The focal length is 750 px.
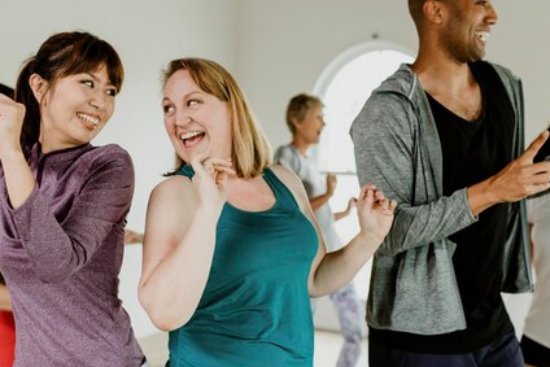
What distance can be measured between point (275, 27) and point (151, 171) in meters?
1.69

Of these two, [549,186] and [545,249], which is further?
[545,249]

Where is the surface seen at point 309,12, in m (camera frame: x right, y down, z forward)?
(0.28, -1.41, 6.18)

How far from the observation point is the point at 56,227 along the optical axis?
4.16ft

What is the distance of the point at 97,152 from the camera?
5.02 ft

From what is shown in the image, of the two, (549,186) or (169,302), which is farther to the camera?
(549,186)

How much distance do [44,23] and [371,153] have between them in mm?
3634

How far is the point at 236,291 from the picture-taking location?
4.69 feet

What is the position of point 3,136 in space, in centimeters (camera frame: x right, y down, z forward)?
(-46, -8, 126)

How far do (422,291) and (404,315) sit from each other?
0.24 ft

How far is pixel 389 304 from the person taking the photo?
1.83m

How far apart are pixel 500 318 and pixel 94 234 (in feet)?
3.44

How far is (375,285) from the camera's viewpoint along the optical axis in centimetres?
189

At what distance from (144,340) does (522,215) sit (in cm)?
411

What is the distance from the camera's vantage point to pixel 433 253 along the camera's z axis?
71.0 inches

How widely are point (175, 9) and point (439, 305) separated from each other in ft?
15.3

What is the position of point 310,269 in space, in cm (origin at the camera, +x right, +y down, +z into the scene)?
(8, 19, 162)

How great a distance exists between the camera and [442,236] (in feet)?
5.64

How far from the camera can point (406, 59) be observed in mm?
5655

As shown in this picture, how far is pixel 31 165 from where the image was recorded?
1557 mm

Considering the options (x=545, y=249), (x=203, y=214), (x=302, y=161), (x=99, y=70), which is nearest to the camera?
(x=203, y=214)

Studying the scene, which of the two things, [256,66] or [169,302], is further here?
[256,66]

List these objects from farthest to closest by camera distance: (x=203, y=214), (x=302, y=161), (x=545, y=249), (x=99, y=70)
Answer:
(x=302, y=161) → (x=545, y=249) → (x=99, y=70) → (x=203, y=214)
